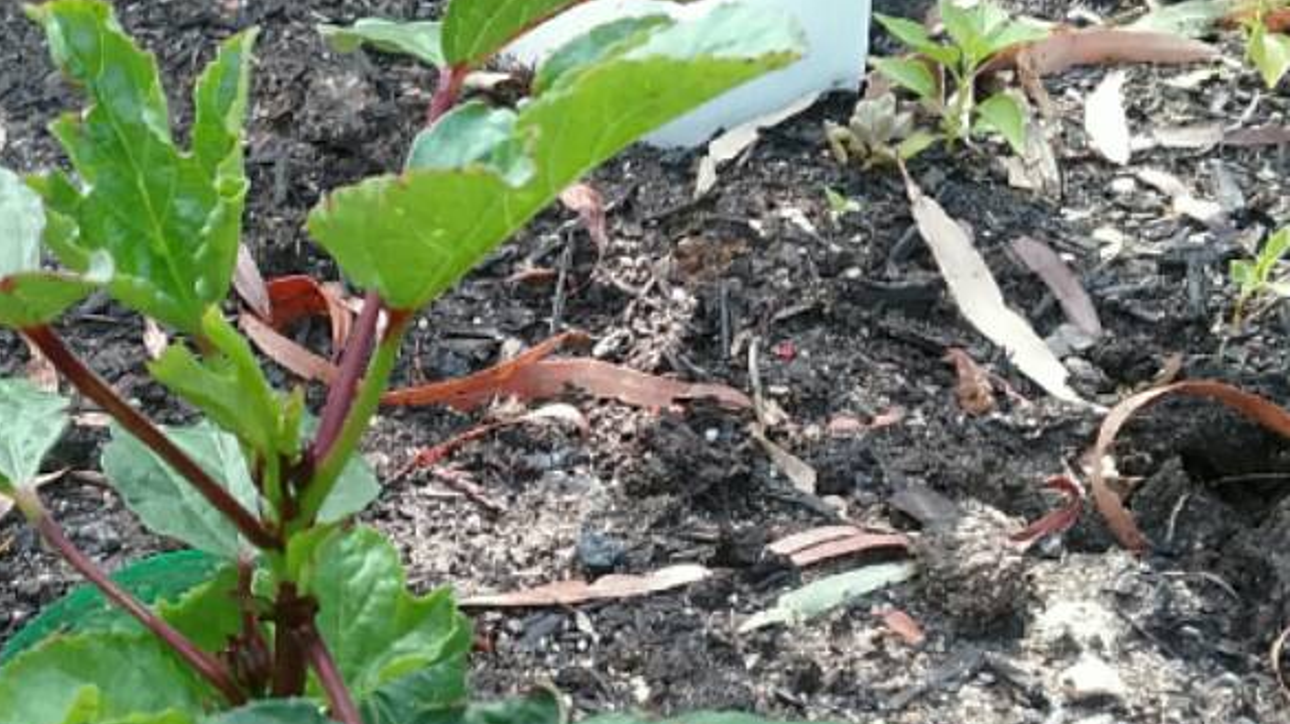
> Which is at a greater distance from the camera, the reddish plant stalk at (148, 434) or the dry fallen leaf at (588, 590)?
Seen from the camera, of the reddish plant stalk at (148, 434) and the dry fallen leaf at (588, 590) the further one is the dry fallen leaf.
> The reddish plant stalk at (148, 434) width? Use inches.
To fit around the reddish plant stalk at (148, 434), the fingers should spread 0.2 in.
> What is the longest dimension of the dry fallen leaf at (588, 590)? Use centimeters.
The estimated length of the dry fallen leaf at (588, 590) is 6.7 cm.
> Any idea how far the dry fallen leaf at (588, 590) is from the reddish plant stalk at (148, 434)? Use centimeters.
The dry fallen leaf at (588, 590) and the reddish plant stalk at (148, 434) are 24.2 cm apart.
